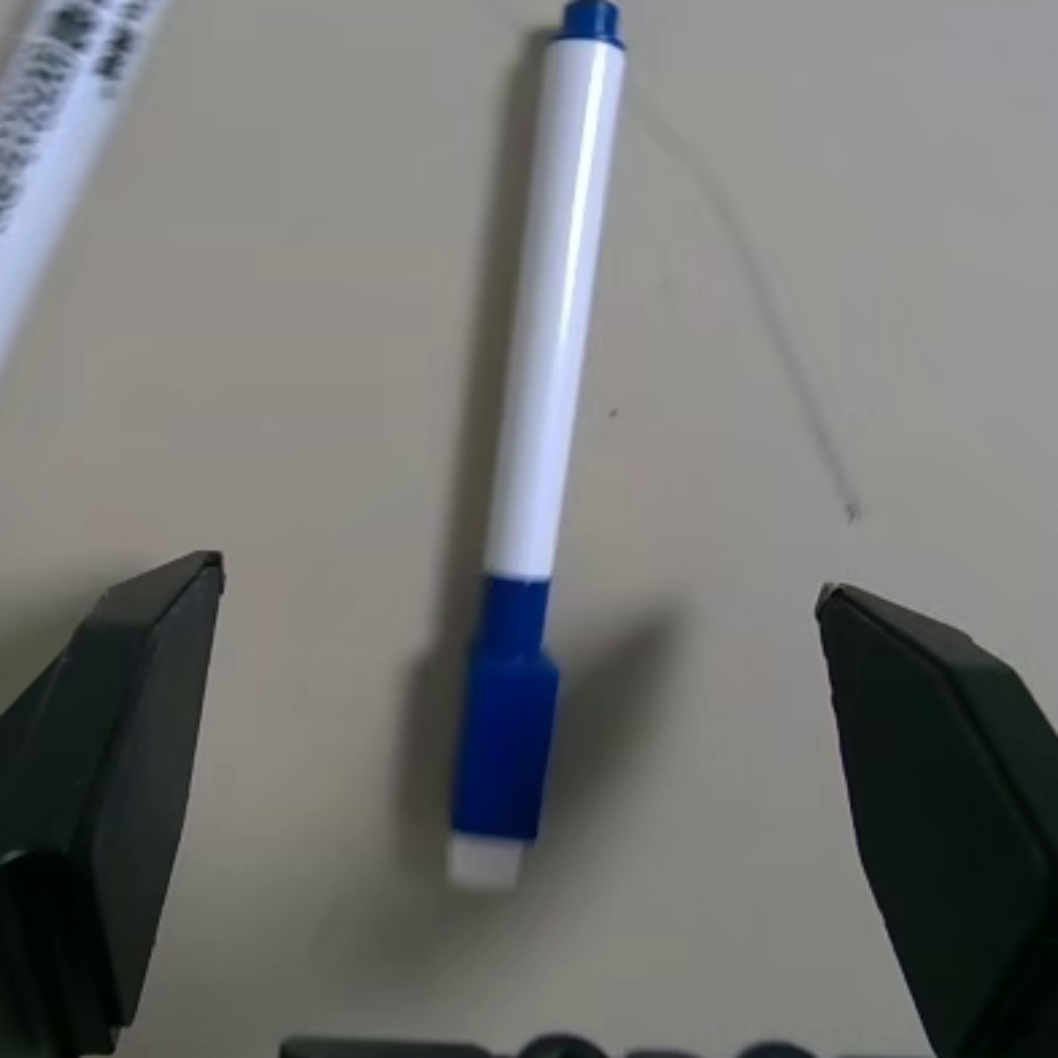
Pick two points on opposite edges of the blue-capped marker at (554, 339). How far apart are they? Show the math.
Real span: about 11.7 cm
Edge pixels: (487, 888), (596, 1)
Span in the image = sqrt((596 - 487)^2 + (888 - 1)^2) = 894 px
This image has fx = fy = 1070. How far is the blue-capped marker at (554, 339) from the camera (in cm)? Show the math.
Distance = focal length * real span / span in the image = 1070 * 11.7 / 894 = 14.0 cm
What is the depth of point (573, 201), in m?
0.136
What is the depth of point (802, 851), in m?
0.156
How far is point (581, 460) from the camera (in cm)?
14.5
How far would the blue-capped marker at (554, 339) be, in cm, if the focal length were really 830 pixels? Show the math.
Distance = focal length * real span / span in the image = 830 * 11.7 / 894 = 10.9 cm
